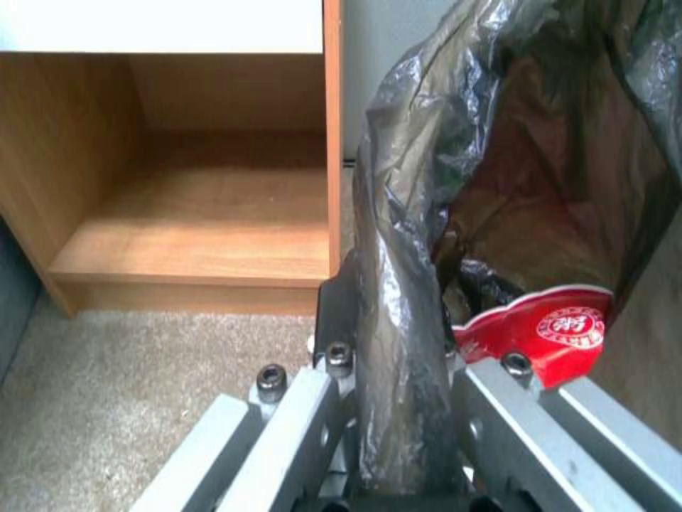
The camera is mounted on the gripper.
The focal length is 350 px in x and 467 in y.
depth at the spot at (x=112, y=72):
57.3 centimetres.
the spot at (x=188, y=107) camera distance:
65.1 centimetres.
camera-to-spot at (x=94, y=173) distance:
53.3 centimetres.
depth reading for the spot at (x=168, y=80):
62.6 centimetres.
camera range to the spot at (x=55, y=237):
46.5 centimetres.
